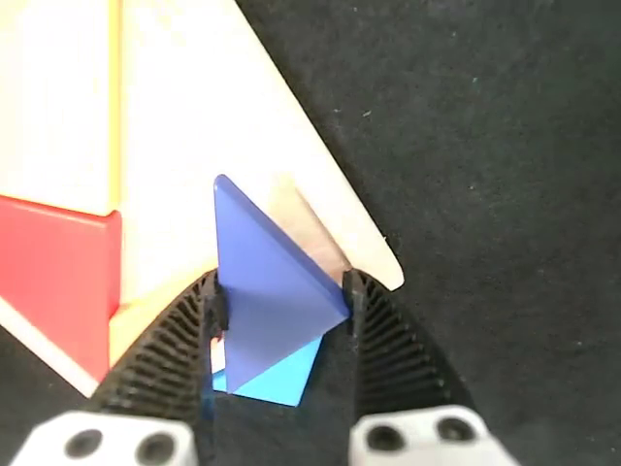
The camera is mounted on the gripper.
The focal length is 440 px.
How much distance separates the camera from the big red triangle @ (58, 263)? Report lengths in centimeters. 13.4 cm
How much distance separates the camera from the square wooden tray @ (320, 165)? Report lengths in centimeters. 12.2 cm
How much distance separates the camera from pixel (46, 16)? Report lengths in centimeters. 10.7 cm
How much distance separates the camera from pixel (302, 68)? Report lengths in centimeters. 11.4 cm
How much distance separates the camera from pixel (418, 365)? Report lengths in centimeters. 9.2 cm
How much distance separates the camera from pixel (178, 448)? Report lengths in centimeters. 7.3 cm
